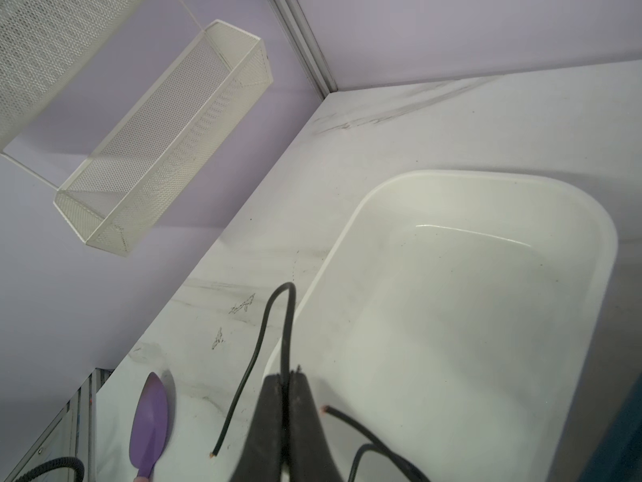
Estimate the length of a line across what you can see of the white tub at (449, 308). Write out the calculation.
Physical span ≈ 20.5 cm
Edges: (402, 455), (492, 173)
Span in the image = sqrt((492 - 402)^2 + (455 - 173)^2) = 296 px
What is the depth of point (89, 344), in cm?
50.5
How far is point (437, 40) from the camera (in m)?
0.387
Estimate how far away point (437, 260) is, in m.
0.253
